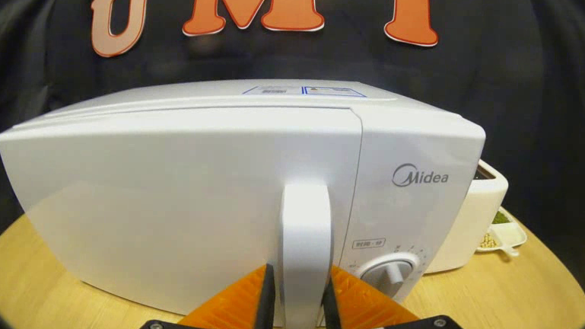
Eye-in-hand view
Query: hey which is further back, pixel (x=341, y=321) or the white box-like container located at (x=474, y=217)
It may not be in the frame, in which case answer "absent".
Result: the white box-like container located at (x=474, y=217)
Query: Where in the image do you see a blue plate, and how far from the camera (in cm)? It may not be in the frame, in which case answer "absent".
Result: absent
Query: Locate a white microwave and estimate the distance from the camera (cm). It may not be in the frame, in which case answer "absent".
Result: (x=165, y=209), 12 centimetres
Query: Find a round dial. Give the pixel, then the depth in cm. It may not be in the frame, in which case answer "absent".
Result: (x=390, y=272), 13 centimetres
